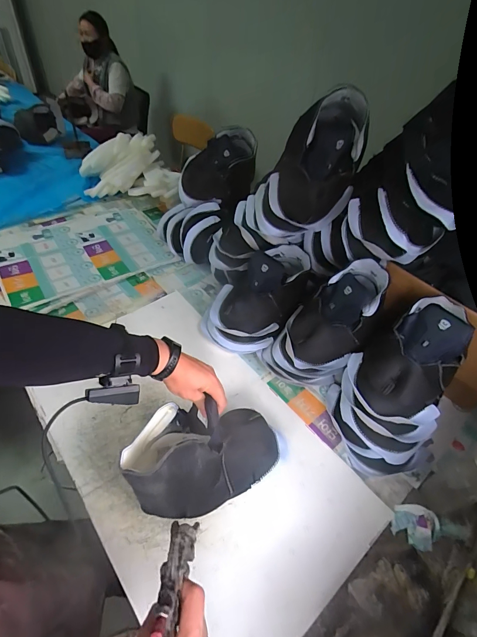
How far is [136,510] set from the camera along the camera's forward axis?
2.023 feet

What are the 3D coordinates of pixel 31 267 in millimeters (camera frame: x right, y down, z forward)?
(-687, -169, 1091)

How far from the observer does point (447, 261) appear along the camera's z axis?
0.826 meters

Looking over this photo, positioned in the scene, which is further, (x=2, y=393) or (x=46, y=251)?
(x=2, y=393)

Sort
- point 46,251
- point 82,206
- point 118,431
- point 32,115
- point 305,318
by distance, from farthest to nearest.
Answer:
point 32,115 > point 82,206 > point 46,251 > point 305,318 > point 118,431

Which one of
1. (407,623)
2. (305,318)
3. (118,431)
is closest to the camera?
(407,623)

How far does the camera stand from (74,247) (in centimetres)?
120.2

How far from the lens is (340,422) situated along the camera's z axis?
758 mm

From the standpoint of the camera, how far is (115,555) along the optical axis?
22.58 inches

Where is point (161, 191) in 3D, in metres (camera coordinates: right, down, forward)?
(-0.325, -0.535, 1.382)

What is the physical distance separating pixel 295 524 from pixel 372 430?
0.247 metres

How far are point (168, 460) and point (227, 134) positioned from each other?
1006 mm

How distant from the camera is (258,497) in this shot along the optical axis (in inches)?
25.68

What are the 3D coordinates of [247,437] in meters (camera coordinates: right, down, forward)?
(0.017, 0.222, 0.612)

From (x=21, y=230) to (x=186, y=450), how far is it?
116.2 cm

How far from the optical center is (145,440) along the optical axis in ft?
1.930

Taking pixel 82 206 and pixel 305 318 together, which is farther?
pixel 82 206

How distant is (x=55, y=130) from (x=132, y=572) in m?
2.171

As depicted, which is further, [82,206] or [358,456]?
[82,206]

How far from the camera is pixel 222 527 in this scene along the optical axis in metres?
0.613

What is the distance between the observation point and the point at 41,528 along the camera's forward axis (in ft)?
2.098

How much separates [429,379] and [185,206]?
0.969m

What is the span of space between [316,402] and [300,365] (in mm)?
104
